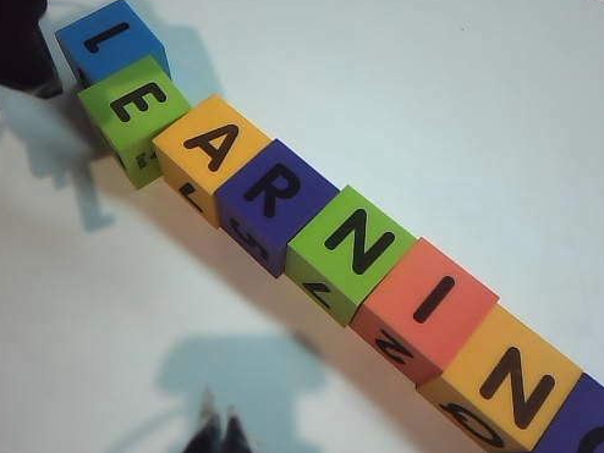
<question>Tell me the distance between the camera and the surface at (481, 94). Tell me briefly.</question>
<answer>0.410 m from the camera.</answer>
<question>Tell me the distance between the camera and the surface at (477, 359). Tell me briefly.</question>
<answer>0.281 m from the camera.</answer>
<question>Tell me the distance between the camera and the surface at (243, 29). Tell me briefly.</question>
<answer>0.421 m from the camera.</answer>
